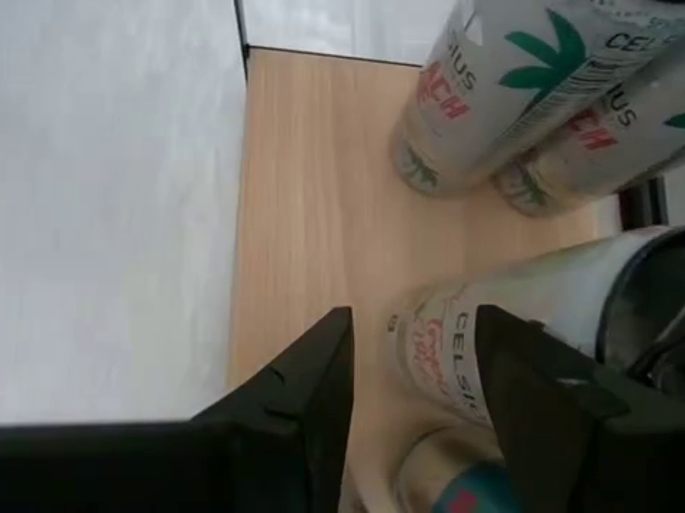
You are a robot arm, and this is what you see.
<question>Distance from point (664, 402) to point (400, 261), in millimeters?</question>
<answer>~176 mm</answer>
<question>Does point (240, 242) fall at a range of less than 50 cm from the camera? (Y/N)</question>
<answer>Y</answer>
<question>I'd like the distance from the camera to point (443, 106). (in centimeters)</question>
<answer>~16.7 cm</answer>
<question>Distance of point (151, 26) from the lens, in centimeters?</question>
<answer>~29.1 cm</answer>
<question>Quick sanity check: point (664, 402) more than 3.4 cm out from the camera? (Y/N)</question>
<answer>Y</answer>
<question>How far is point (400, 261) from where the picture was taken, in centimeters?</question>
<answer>~23.6 cm</answer>
